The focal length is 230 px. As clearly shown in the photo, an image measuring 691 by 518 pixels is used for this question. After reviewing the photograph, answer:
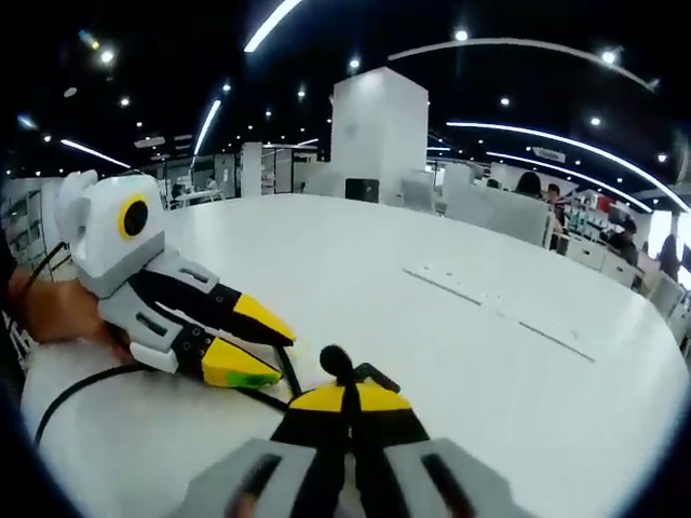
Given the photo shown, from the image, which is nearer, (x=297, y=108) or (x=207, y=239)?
(x=207, y=239)

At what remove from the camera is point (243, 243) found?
42.3cm

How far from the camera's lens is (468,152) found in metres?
4.920

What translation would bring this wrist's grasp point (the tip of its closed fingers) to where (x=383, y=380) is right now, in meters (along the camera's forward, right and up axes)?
(0.012, 0.013, -0.017)

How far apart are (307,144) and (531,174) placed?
5860 millimetres

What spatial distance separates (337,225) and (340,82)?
328.3 centimetres

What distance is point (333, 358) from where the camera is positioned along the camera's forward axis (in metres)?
0.137

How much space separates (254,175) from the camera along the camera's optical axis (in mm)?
6347

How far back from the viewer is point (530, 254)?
1.490ft

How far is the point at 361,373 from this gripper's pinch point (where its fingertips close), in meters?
0.023

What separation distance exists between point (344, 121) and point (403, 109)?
82.6 cm

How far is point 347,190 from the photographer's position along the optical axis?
103.21 inches

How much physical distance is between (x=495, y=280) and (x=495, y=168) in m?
7.291

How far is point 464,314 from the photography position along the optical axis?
0.217 metres

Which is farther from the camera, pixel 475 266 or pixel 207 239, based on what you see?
pixel 207 239

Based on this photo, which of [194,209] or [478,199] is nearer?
[478,199]

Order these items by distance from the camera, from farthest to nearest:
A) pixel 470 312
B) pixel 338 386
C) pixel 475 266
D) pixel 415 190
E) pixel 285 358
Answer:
pixel 415 190, pixel 475 266, pixel 470 312, pixel 285 358, pixel 338 386

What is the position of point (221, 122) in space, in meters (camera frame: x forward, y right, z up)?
(3.827, -2.959, 3.539)

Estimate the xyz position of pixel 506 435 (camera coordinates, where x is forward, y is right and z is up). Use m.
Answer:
(0.088, 0.099, -0.102)

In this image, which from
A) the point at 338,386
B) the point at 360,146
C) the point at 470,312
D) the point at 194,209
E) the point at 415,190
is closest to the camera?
the point at 338,386

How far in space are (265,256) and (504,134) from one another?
6.195 m

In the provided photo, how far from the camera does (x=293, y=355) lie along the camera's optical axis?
0.162 metres

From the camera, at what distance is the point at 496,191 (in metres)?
0.742

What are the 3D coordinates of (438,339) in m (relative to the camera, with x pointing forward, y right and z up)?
(0.183, 0.080, -0.058)

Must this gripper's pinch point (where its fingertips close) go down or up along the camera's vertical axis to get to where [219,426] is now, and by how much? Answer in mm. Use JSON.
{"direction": "down", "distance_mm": 36}

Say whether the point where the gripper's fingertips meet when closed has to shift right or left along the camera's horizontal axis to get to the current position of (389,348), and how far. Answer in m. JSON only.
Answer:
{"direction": "right", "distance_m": 0.022}

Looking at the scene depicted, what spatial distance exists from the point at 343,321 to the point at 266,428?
12.2 cm
